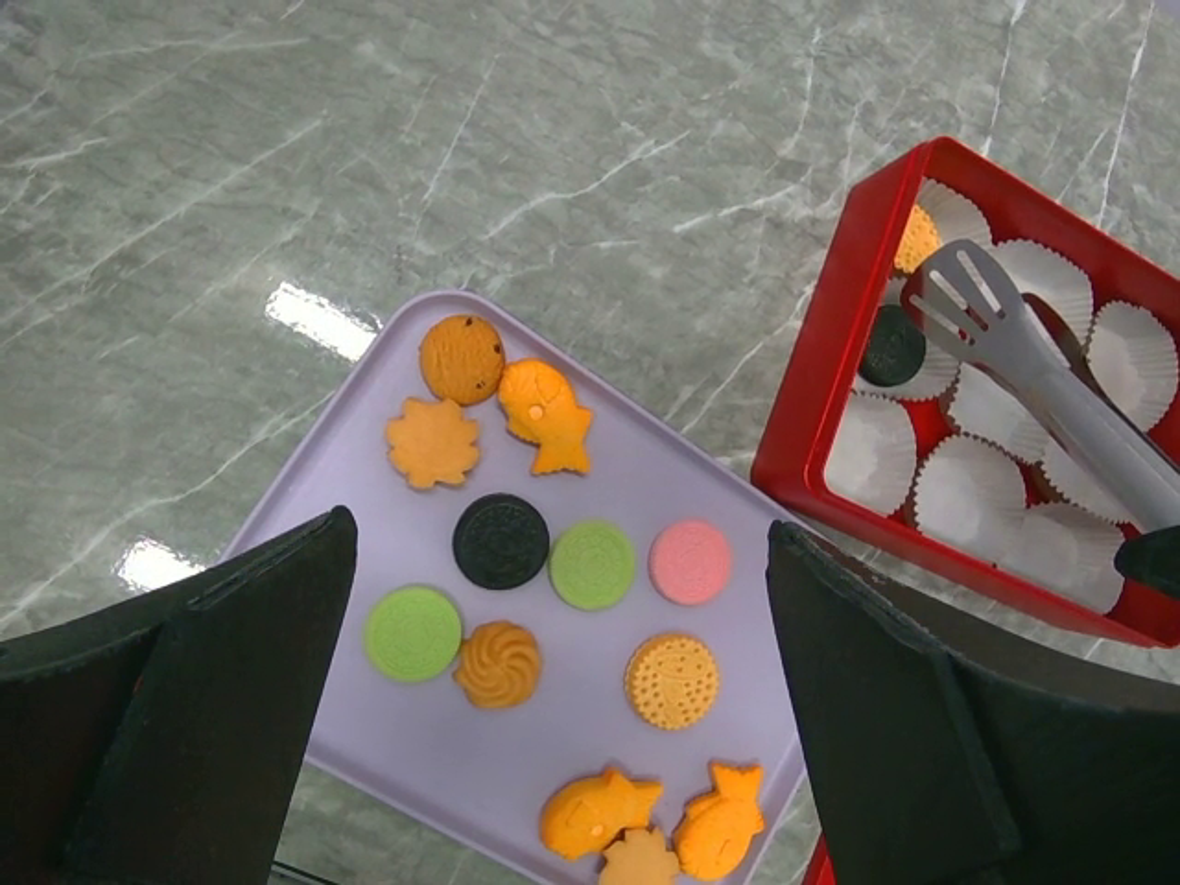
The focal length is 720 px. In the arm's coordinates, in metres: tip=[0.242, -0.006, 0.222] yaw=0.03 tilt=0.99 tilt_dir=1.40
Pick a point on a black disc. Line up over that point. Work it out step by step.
Black disc: pixel (500, 541)
Going straight down, the gripper lands at: (450, 515)
Error right in the image ~ 0.023 m
Error up in the image ~ -0.012 m
Image right, in the arm's axes = (cos(yaw), sin(yaw)) = (cos(0.03), sin(0.03)) = (1.000, 0.030)
Image up, in the arm's axes = (-sin(yaw), cos(yaw)) = (-0.030, 1.000)
Move = error right * image right + error up * image up = 0.023 * (1.000, 0.030) + (-0.012) * (-0.030, 1.000) = (0.023, -0.011) m
Target = tip + move = (0.242, -0.006) + (0.023, -0.011) = (0.265, -0.017) m
Distance to move = sqrt(0.023**2 + (-0.011)**2) = 0.025 m
Already lined up (within 0.02 m)? 0.025 >= 0.02, so no
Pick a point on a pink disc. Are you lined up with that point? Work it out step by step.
Pink disc: pixel (690, 561)
Going straight down, the gripper lands at: (450, 515)
Error right in the image ~ 0.123 m
Error up in the image ~ -0.023 m
Image right, in the arm's axes = (cos(yaw), sin(yaw)) = (cos(0.03), sin(0.03)) = (1.000, 0.030)
Image up, in the arm's axes = (-sin(yaw), cos(yaw)) = (-0.030, 1.000)
Move = error right * image right + error up * image up = 0.123 * (1.000, 0.030) + (-0.023) * (-0.030, 1.000) = (0.124, -0.019) m
Target = tip + move = (0.242, -0.006) + (0.124, -0.019) = (0.366, -0.025) m
Distance to move = sqrt(0.124**2 + (-0.019)**2) = 0.125 m
Lined up (within 0.02 m)? 0.125 >= 0.02, so no
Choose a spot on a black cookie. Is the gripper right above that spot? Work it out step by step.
Black cookie: pixel (893, 345)
Going straight down, the gripper lands at: (450, 515)
Error right in the image ~ 0.240 m
Error up in the image ~ 0.096 m
Image right, in the arm's axes = (cos(yaw), sin(yaw)) = (cos(0.03), sin(0.03)) = (1.000, 0.030)
Image up, in the arm's axes = (-sin(yaw), cos(yaw)) = (-0.030, 1.000)
Move = error right * image right + error up * image up = 0.240 * (1.000, 0.030) + 0.096 * (-0.030, 1.000) = (0.237, 0.103) m
Target = tip + move = (0.242, -0.006) + (0.237, 0.103) = (0.479, 0.097) m
Distance to move = sqrt(0.237**2 + 0.103**2) = 0.258 m
Lined up (within 0.02 m)? 0.258 >= 0.02, so no
